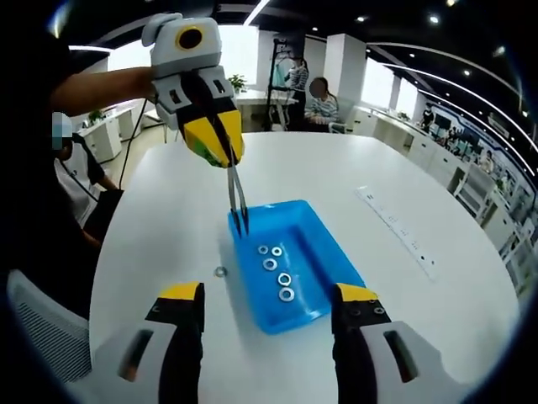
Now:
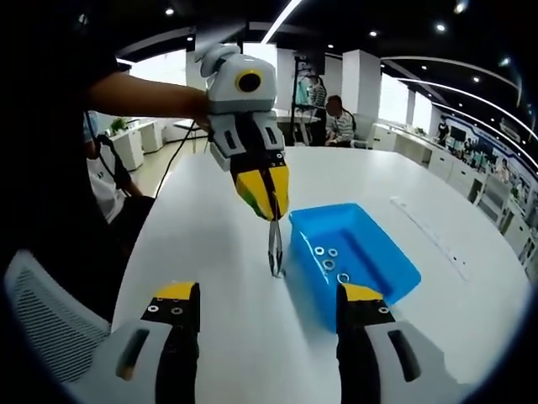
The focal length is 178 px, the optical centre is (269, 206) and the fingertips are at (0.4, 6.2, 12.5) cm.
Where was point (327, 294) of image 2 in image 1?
[263, 295]
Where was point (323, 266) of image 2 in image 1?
[263, 266]
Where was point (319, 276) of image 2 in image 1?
[258, 277]
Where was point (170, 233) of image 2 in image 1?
[135, 232]
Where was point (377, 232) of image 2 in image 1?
[322, 231]
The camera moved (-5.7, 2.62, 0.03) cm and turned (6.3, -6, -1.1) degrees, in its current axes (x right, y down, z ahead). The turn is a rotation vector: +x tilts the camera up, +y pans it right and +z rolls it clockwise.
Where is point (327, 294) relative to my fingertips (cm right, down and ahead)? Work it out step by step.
Match in image 1: (263, 295)
Lens distortion: too large to triangulate
Depth by eye ≈ 15.5 cm
Right of the camera ≈ 5.7 cm
Down from the camera ≈ 8.8 cm
From the fingertips = (right, down, depth) - fingertips = (5.7, 8.8, 15.5) - (0.4, 6.2, 12.5) = (5.3, 2.6, 3.0) cm
Would closing now pinch that exact spot? no
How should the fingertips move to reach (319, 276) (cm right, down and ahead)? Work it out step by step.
Match in image 1: (258, 277)
Lens distortion: too large to triangulate
Depth by eye ≈ 17.2 cm
Right of the camera ≈ 5.3 cm
Down from the camera ≈ 7.4 cm
From the fingertips = (right, down, depth) - fingertips = (5.3, 7.4, 17.2) - (0.4, 6.2, 12.5) = (4.9, 1.2, 4.7) cm
Would closing now pinch that exact spot? no
